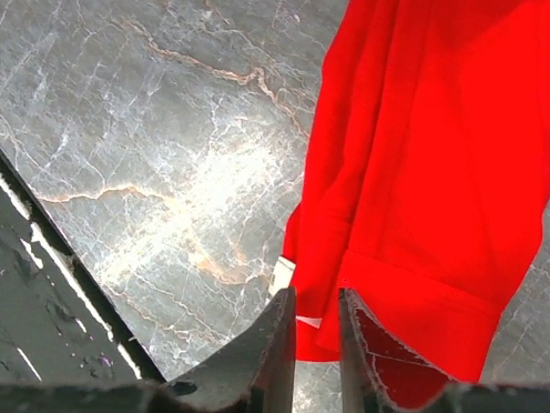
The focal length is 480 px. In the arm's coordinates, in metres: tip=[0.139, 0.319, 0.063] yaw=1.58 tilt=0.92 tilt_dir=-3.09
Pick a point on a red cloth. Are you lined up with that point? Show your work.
Red cloth: at (475, 61)
Where the gripper would land, going straight down: (321, 289)
Offset right in the image ≈ 0.060 m
Offset up in the image ≈ 0.090 m
Image right, in the arm's axes = (cos(yaw), sin(yaw)) = (cos(1.58), sin(1.58)) = (-0.009, 1.000)
Image up, in the arm's axes = (-sin(yaw), cos(yaw)) = (-1.000, -0.009)
Move = offset right × image right + offset up × image up = 0.060 × (-0.009, 1.000) + 0.090 × (-1.000, -0.009) = (-0.091, 0.059) m
Target = tip + move = (0.139, 0.319) + (-0.091, 0.059) = (0.048, 0.378) m
Length of the move = √((-0.091)² + 0.059²) = 0.108 m
Lined up (within 0.02 m)? 0.108 ≥ 0.02, so no
